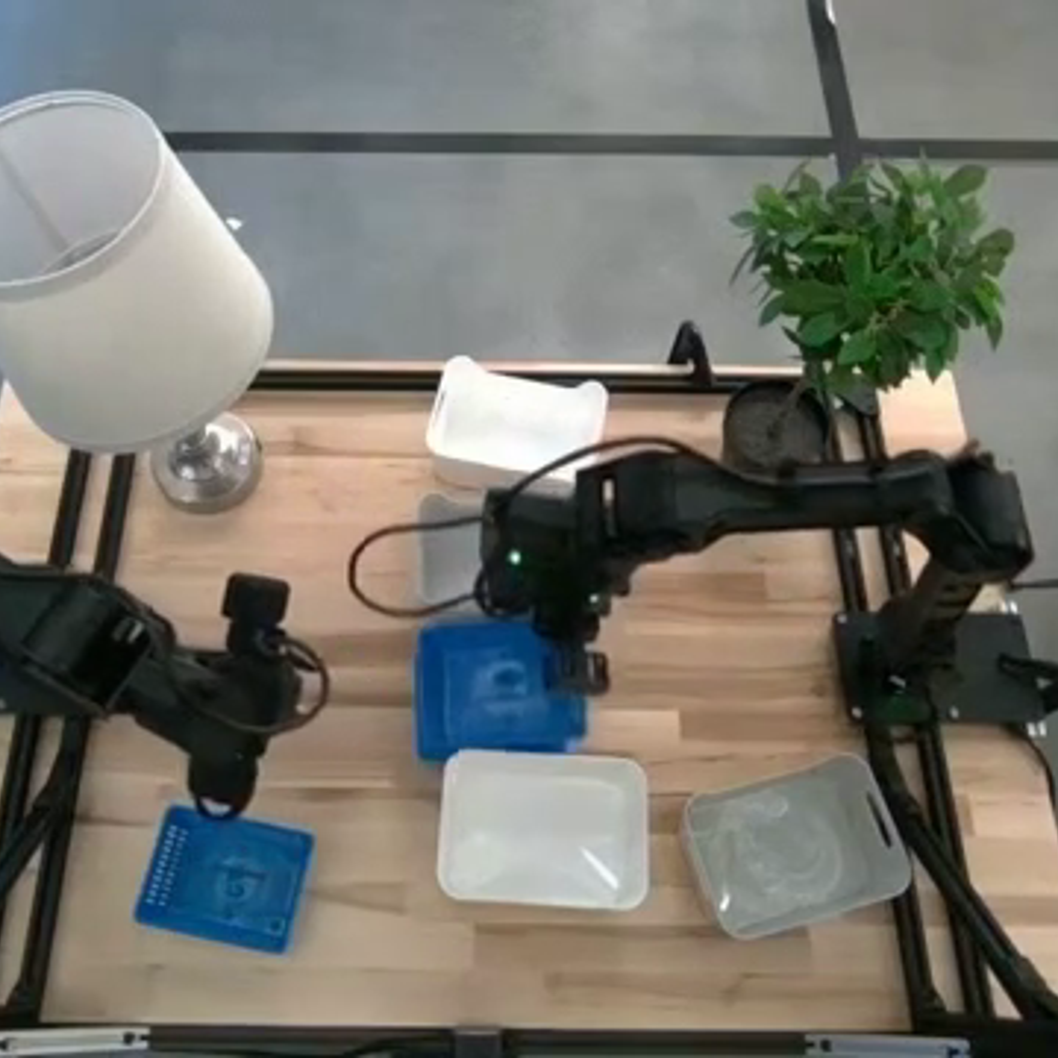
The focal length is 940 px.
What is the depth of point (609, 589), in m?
0.766
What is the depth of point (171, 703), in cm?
63.9
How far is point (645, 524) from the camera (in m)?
0.660
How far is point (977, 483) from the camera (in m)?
0.690
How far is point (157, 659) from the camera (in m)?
0.662
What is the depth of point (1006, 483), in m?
0.687
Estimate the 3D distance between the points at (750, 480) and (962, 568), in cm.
16.9
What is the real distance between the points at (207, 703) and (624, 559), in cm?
30.9
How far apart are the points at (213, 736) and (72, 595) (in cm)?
13.8
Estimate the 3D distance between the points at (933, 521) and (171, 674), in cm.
53.6
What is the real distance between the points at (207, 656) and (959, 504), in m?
0.581
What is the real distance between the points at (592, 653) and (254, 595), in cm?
28.8
